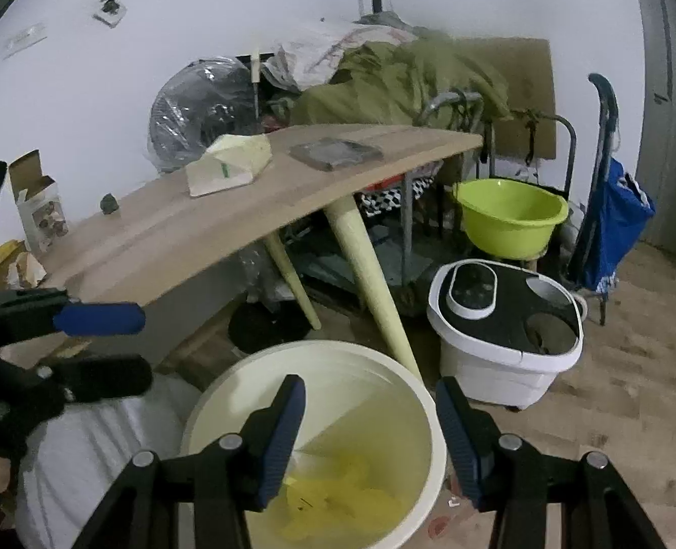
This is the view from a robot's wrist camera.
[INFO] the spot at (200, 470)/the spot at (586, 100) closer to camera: The spot at (200, 470)
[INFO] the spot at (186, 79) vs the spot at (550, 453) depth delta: 16.3 centimeters
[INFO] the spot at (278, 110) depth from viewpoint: 92.9 centimeters
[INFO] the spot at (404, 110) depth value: 66.0 centimeters
